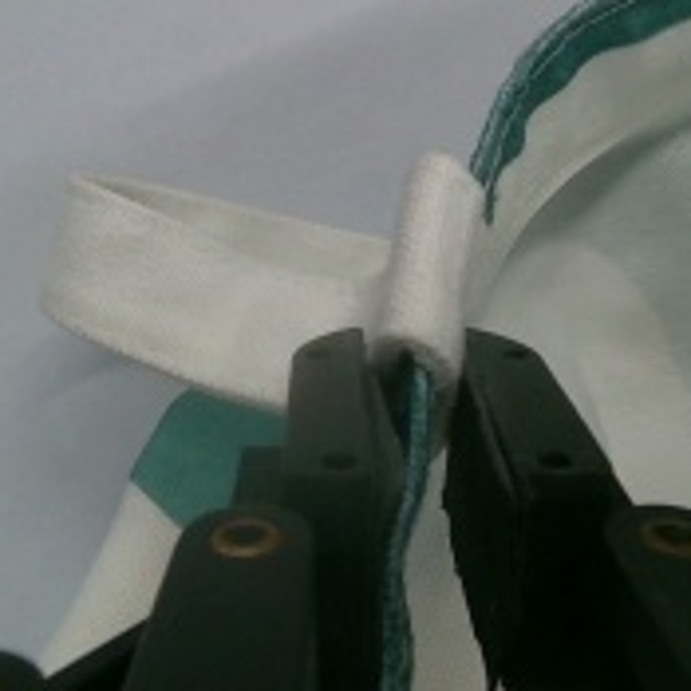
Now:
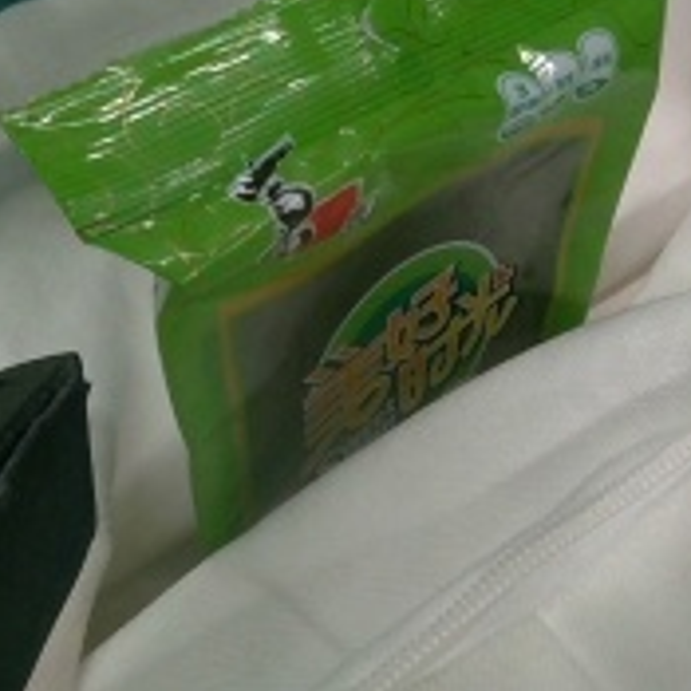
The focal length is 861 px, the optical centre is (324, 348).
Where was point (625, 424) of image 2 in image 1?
out of view
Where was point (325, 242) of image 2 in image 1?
out of view
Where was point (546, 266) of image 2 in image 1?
out of view
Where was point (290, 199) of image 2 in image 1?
out of view
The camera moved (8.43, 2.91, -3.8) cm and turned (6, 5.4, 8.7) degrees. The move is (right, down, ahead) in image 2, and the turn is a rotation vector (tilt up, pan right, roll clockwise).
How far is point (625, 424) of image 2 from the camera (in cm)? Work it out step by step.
Match in image 1: out of view, so can't triangulate
Depth ≈ 14.5 cm
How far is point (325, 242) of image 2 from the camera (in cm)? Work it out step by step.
Match in image 1: out of view, so can't triangulate
Depth ≈ 12.9 cm
